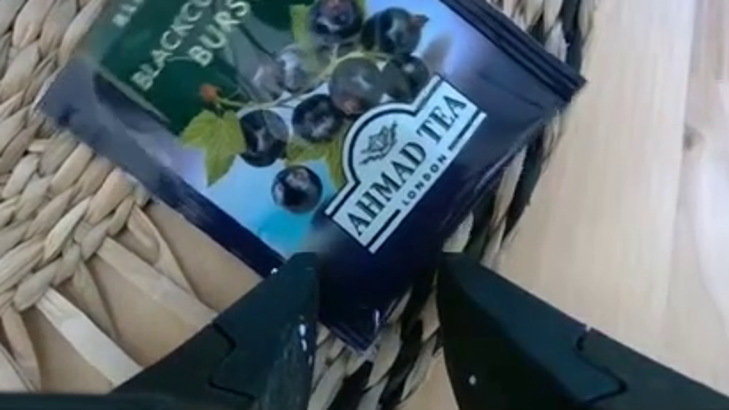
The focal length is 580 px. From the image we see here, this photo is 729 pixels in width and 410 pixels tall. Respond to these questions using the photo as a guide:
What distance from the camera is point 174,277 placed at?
0.346ft

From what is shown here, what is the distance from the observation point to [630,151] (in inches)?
5.02

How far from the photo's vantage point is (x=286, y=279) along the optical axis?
0.299 ft

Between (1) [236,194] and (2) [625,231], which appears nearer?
(1) [236,194]

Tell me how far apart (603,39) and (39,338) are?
0.426ft

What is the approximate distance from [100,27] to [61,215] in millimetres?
36

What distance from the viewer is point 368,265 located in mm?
106

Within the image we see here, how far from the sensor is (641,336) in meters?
0.124

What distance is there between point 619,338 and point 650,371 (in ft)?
0.199

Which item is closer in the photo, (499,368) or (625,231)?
(499,368)

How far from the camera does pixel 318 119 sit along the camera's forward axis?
105 millimetres

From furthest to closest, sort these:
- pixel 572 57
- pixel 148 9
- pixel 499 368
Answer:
pixel 572 57 > pixel 148 9 > pixel 499 368

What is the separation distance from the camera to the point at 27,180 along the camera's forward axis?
10.1cm

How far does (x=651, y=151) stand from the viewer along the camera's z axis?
0.128m

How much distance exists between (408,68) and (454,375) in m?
0.054

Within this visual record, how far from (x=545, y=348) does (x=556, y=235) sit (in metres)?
0.055

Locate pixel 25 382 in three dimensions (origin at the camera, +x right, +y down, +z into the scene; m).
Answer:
(-0.061, 0.032, 0.099)

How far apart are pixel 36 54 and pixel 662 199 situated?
13.1 centimetres

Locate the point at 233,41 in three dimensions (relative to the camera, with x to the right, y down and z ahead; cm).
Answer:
(-2.4, -3.0, 10.3)

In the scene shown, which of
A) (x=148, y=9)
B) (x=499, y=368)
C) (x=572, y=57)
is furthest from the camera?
(x=572, y=57)

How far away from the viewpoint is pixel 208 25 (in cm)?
10.2

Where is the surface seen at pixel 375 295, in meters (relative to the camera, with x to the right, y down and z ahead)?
(0.002, 0.016, 0.106)
